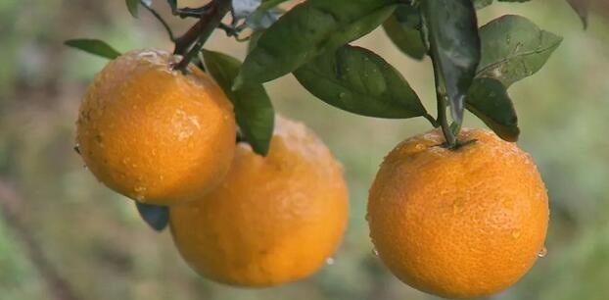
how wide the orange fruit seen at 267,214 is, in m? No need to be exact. 0.08 meters
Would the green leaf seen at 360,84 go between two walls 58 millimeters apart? yes
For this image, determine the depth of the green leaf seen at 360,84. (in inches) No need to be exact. 21 inches
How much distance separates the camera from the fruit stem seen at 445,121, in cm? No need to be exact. 53 centimeters
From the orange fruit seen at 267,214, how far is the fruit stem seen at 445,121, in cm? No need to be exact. 12 centimeters
